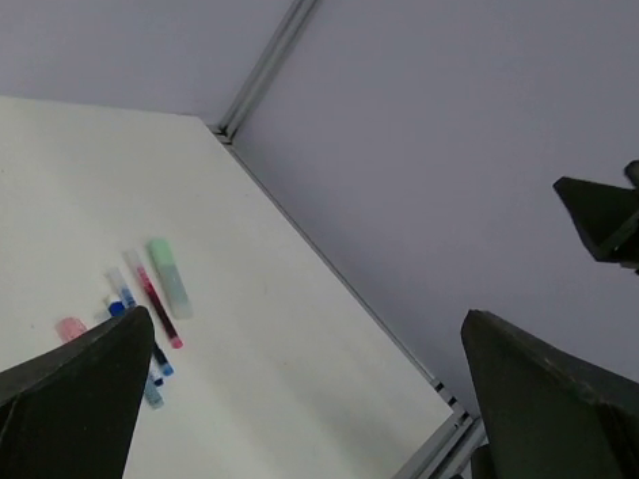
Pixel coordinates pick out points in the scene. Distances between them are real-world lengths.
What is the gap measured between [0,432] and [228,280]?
0.643 m

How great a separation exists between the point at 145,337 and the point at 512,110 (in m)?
0.773

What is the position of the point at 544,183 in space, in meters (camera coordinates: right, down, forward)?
(0.336, -0.083, 0.788)

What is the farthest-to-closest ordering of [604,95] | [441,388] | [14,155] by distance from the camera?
[441,388] → [604,95] → [14,155]

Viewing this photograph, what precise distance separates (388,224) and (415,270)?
9.4cm

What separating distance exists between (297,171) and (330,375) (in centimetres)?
45.5

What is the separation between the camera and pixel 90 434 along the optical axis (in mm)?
106

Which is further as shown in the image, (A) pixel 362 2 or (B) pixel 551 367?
(A) pixel 362 2

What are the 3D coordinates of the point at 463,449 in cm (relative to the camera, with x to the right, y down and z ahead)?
(20.5, 30.0, 74.2)

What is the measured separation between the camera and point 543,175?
788mm

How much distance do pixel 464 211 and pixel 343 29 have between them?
1.255 ft

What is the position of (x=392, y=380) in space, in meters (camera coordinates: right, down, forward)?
(0.107, 0.206, 0.767)

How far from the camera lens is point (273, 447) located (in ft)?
1.822

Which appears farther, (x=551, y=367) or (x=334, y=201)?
(x=334, y=201)

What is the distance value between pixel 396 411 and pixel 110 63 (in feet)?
2.163

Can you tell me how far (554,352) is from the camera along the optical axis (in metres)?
0.110

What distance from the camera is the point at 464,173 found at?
2.790 ft

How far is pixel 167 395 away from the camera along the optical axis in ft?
1.725

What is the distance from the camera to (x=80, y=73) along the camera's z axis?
2.552ft

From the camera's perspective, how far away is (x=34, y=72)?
72.7 centimetres

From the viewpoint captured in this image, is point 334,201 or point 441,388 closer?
point 441,388

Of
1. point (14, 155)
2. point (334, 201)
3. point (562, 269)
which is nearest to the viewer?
point (14, 155)

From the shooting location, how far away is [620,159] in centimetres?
73.1
